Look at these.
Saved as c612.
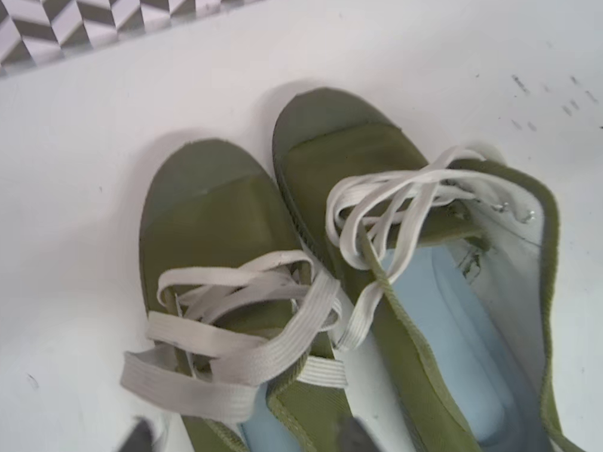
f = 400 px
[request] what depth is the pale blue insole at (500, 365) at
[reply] Around 25.6 centimeters.
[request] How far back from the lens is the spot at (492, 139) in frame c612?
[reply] Around 36.0 centimeters.
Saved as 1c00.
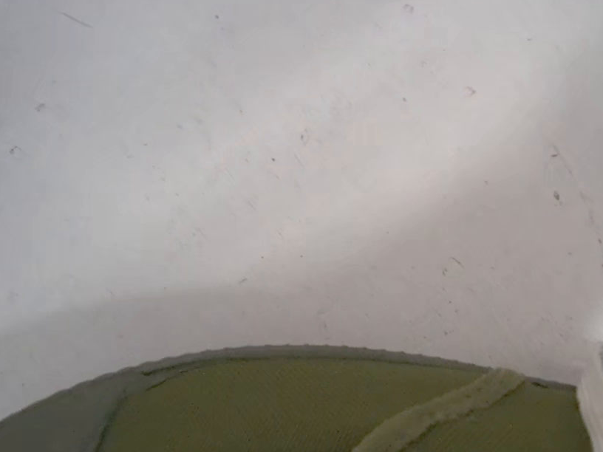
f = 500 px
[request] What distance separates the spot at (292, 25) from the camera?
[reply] Around 16.9 centimeters.
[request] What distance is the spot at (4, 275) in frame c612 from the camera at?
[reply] Around 23.0 centimeters.
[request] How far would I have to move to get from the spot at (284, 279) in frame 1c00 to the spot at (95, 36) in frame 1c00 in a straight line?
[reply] Around 8.8 centimeters.
